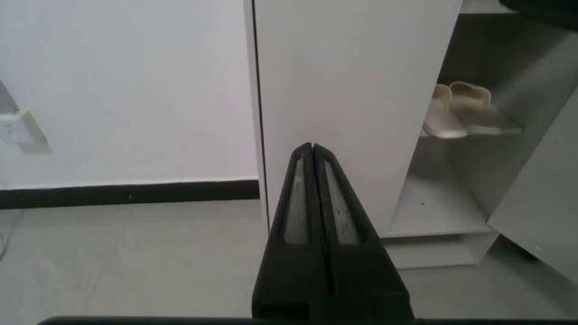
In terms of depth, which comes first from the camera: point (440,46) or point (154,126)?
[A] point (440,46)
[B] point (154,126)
[A] point (440,46)
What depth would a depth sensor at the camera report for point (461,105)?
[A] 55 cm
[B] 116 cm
[A] 55 cm
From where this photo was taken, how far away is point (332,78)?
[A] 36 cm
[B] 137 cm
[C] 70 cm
[A] 36 cm
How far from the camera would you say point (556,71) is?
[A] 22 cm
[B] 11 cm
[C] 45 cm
[C] 45 cm
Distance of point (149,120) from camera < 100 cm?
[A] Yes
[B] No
[A] Yes
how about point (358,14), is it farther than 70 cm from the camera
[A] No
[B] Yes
[A] No
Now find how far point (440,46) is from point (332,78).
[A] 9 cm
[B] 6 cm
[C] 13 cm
[C] 13 cm
